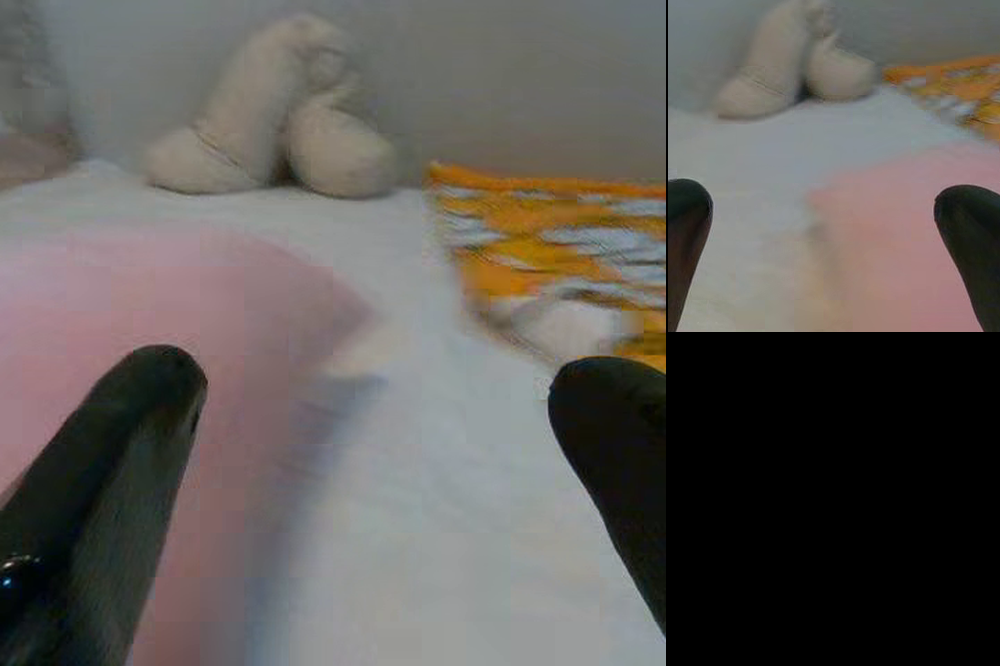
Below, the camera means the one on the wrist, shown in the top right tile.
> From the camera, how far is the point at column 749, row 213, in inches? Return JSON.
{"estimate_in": 23.8}
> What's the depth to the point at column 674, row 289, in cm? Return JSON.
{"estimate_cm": 7.9}
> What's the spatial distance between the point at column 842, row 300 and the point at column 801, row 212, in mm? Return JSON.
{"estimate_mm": 199}
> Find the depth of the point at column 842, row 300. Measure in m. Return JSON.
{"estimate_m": 0.419}
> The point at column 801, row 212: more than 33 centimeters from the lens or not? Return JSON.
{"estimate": true}
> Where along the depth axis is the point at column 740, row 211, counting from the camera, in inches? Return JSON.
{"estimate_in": 24.1}
